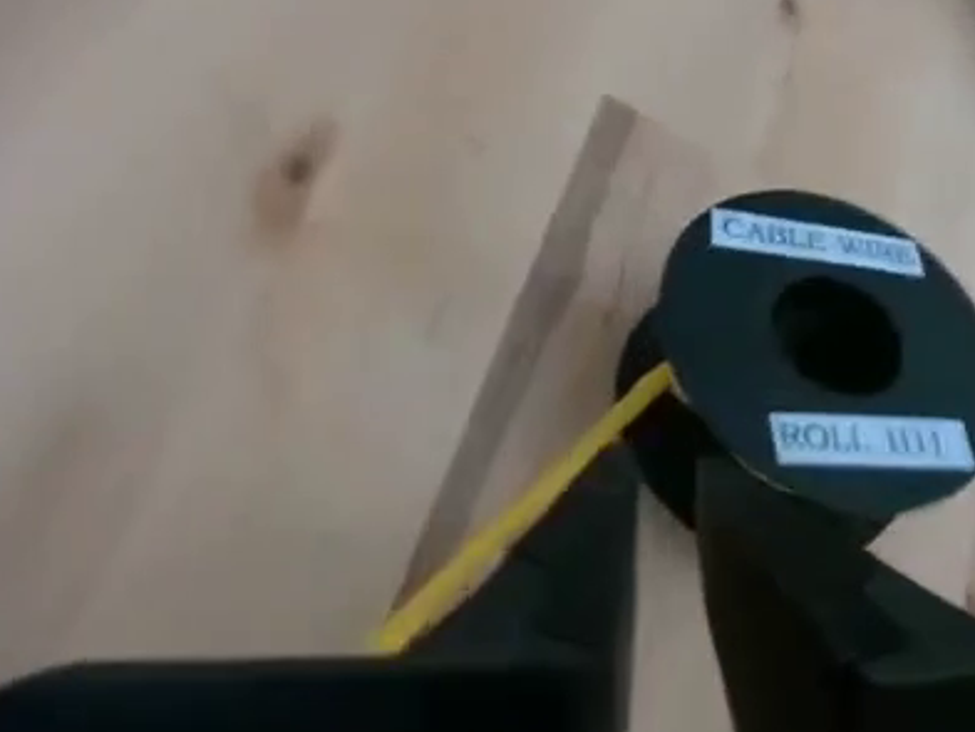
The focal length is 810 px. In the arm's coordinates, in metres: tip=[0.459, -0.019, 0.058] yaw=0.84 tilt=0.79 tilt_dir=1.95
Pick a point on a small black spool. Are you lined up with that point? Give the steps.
Small black spool: pixel (817, 331)
Spot straight below the gripper: (527, 526)
Gap right in the picture ≈ 0.047 m
Gap up in the picture ≈ 0.035 m
Picture right, in the arm's axes = (cos(yaw), sin(yaw)) = (cos(0.84), sin(0.84)) = (0.667, 0.745)
Picture up, in the arm's axes = (-sin(yaw), cos(yaw)) = (-0.745, 0.667)
Move = gap right × picture right + gap up × picture up = 0.047 × (0.667, 0.745) + 0.035 × (-0.745, 0.667) = (0.005, 0.058) m
Target = tip + move = (0.459, -0.019) + (0.005, 0.058) = (0.464, 0.039) m
Distance to move = √(0.005² + 0.058²) = 0.058 m
Lined up (within 0.02 m)? 0.058 ≥ 0.02, so no
